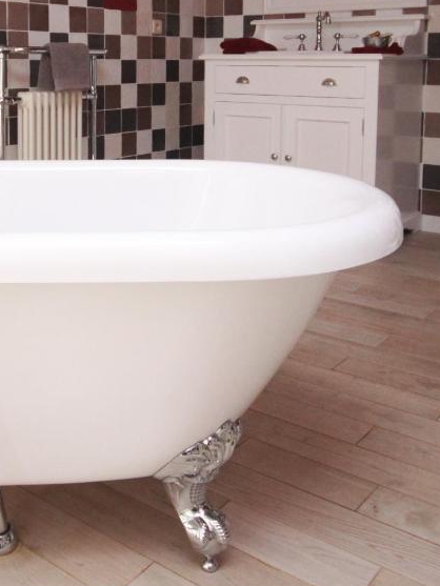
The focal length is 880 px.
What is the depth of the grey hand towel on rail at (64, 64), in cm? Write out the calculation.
Edge pixels: (38, 67), (91, 67)
Physical size ≈ 23.4 cm
Size in pixels = 91 − 38 = 53 px
Distance = focal length × physical size / size in pixels = 880 × 23.4 / 53 = 388.5 cm
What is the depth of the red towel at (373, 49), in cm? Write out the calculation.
Edge pixels: (351, 49), (403, 49)
Physical size ≈ 23.1 cm
Size in pixels = 403 − 351 = 52 px
Distance = focal length × physical size / size in pixels = 880 × 23.1 / 52 = 390.9 cm
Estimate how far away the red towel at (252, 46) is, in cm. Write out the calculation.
Edge pixels: (221, 51), (275, 46)
Physical size ≈ 26.2 cm
Size in pixels = √((275 − 221)² + (51 − 46)²) = 54 px
Distance = focal length × physical size / size in pixels = 880 × 26.2 / 54 = 427.0 cm
